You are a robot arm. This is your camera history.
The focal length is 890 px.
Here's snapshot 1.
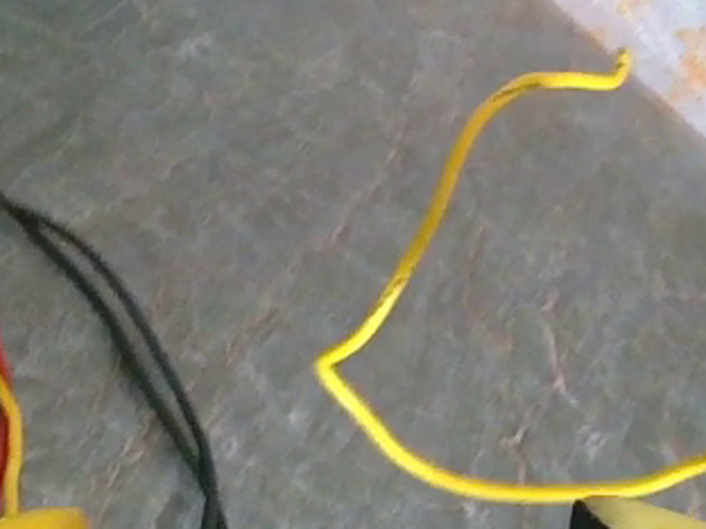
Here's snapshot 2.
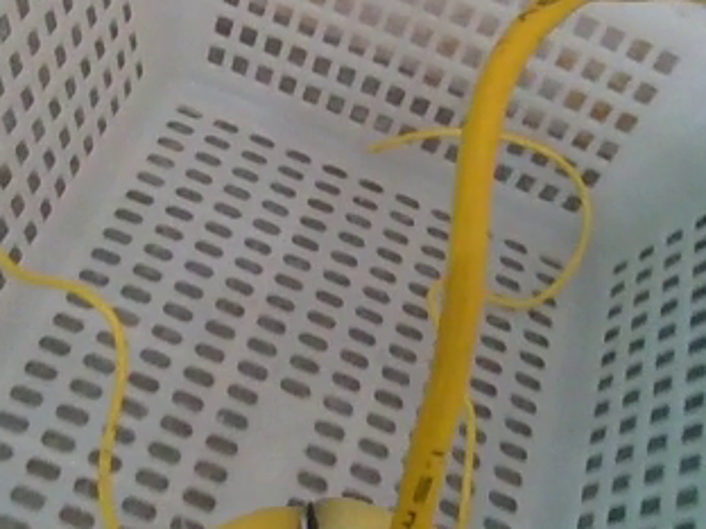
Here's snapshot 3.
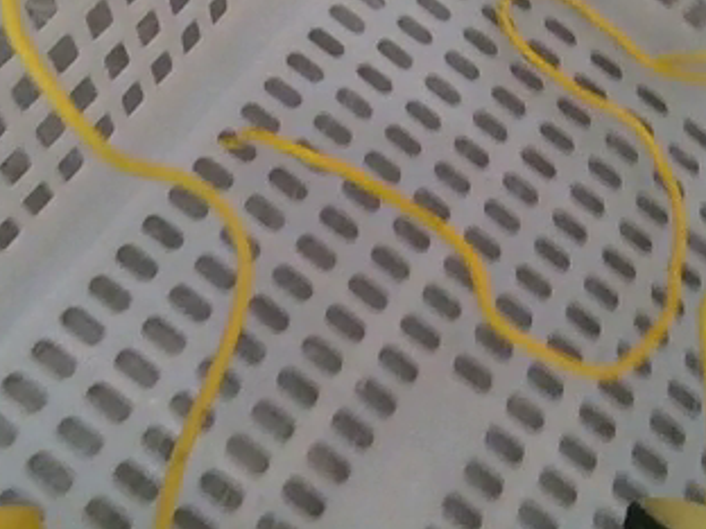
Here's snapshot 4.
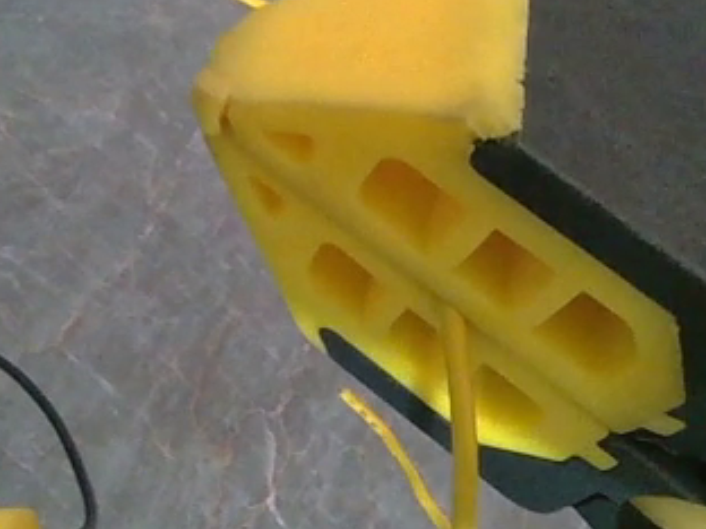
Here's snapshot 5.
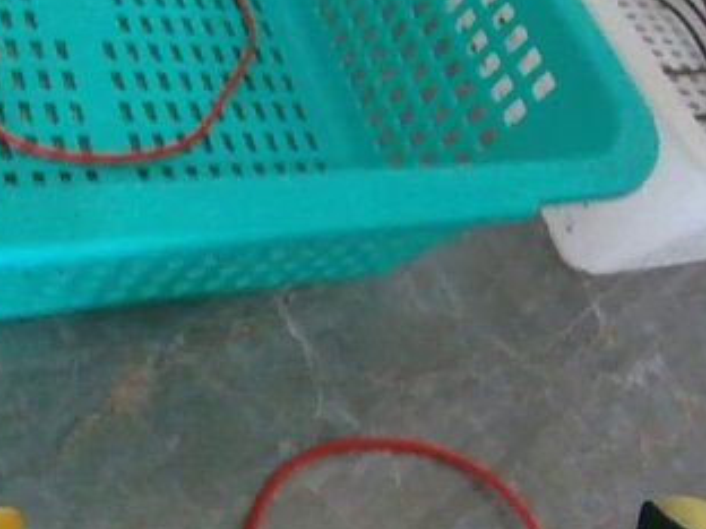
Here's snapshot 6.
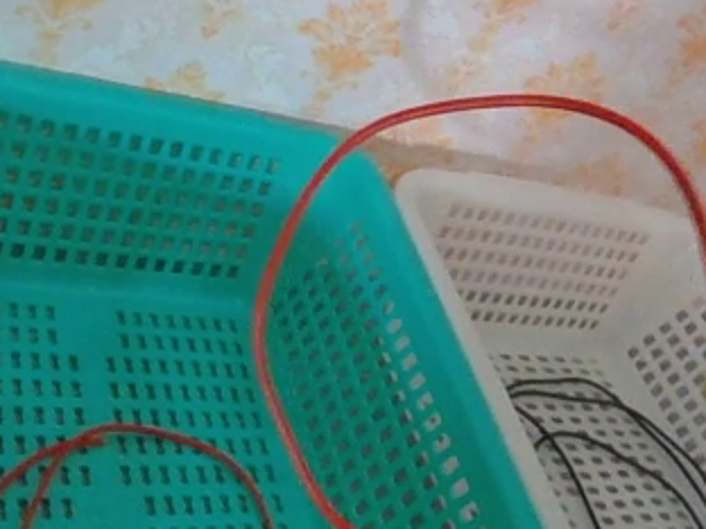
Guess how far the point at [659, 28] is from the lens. 50.1 cm from the camera.
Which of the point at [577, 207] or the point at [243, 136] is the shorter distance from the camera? Looks like the point at [243, 136].
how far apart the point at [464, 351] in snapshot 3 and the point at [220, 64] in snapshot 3 Around 9.2 cm, point to point.
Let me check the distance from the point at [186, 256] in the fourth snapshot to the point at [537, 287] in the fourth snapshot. They're about 28.4 cm apart.
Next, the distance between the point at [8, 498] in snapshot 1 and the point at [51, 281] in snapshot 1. 6.7 cm
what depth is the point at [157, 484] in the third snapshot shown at Depth: 19.6 cm.
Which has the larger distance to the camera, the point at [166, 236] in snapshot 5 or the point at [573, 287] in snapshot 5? The more distant is the point at [573, 287] in snapshot 5.
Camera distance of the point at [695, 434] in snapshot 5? The camera is 35.5 cm from the point at [695, 434] in snapshot 5.
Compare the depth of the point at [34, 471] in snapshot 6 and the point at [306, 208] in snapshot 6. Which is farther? The point at [306, 208] in snapshot 6 is further.
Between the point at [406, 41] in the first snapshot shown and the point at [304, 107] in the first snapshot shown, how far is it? I get 11.7 cm.
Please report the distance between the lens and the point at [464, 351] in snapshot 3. I'd estimate 21.7 cm.
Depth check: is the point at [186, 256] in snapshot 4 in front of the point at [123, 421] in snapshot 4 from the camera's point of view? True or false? false
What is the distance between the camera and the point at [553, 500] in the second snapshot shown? I'd say 30.5 cm.
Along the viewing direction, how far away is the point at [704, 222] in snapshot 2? The point at [704, 222] in snapshot 2 sits about 31.5 cm away.
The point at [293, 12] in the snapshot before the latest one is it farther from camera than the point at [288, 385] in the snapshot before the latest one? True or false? true
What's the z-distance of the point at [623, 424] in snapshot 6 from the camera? 58.2 cm, roughly.
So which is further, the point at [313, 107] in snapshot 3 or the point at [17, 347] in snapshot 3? The point at [313, 107] in snapshot 3.
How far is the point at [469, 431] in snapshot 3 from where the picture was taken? Approximately 21.3 cm.
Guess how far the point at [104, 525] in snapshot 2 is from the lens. About 26.6 cm from the camera.
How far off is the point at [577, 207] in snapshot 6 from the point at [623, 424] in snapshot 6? roughly 14.6 cm
